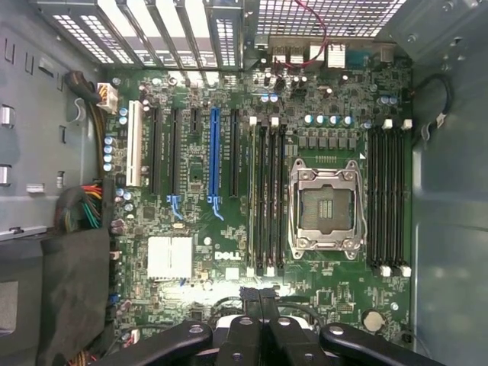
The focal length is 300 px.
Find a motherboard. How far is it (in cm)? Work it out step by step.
Position in the image: (263, 177)
Edges: (116, 195), (409, 197)
Size in pixels = √((409 − 116)² + (197 − 195)²) = 293 px
Actual size ≈ 30.8 cm
Depth = focal length × actual size ÷ size in pixels = 300 × 30.8 ÷ 293 = 31.5 cm
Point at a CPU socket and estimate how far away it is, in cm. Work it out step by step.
Position in the image: (328, 221)
Edges: (327, 250), (328, 168)
Size in pixels = √((328 − 327)² + (250 − 168)²) = 82 px
Actual size ≈ 8.5 cm
Depth = focal length × actual size ÷ size in pixels = 300 × 8.5 ÷ 82 = 31.1 cm
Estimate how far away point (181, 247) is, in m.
0.31
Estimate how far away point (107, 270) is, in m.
0.28
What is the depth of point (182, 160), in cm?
31.8
